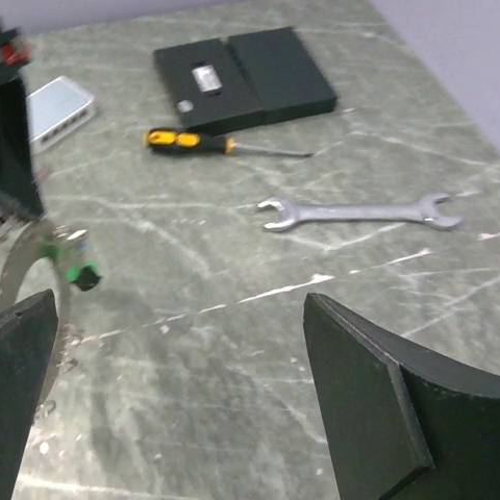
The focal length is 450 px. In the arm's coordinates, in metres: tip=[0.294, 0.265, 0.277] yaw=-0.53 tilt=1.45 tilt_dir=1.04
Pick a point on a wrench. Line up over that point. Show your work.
Wrench: at (421, 213)
Going straight down, the gripper lands at: (187, 447)
Gap right in the picture ~ 0.253 m
Gap up in the picture ~ 0.239 m
Picture right, in the arm's axes = (cos(yaw), sin(yaw)) = (cos(-0.53), sin(-0.53)) = (0.863, -0.506)
Picture up, in the arm's axes = (-sin(yaw), cos(yaw)) = (0.506, 0.863)
Move = gap right * picture right + gap up * picture up = 0.253 * (0.863, -0.506) + 0.239 * (0.506, 0.863) = (0.339, 0.078) m
Target = tip + move = (0.294, 0.265) + (0.339, 0.078) = (0.633, 0.343) m
Length of the move = sqrt(0.339**2 + 0.078**2) = 0.348 m
Lined up already (within 0.02 m)? 0.348 >= 0.02, so no
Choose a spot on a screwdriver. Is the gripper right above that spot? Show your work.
Screwdriver: at (169, 141)
Going straight down, the gripper lands at: (187, 447)
Gap right in the picture ~ -0.026 m
Gap up in the picture ~ 0.324 m
Picture right, in the arm's axes = (cos(yaw), sin(yaw)) = (cos(-0.53), sin(-0.53)) = (0.863, -0.506)
Picture up, in the arm's axes = (-sin(yaw), cos(yaw)) = (0.506, 0.863)
Move = gap right * picture right + gap up * picture up = -0.026 * (0.863, -0.506) + 0.324 * (0.506, 0.863) = (0.142, 0.293) m
Target = tip + move = (0.294, 0.265) + (0.142, 0.293) = (0.436, 0.558) m
Length of the move = sqrt(0.142**2 + 0.293**2) = 0.326 m
Lined up (within 0.02 m)? 0.326 >= 0.02, so no
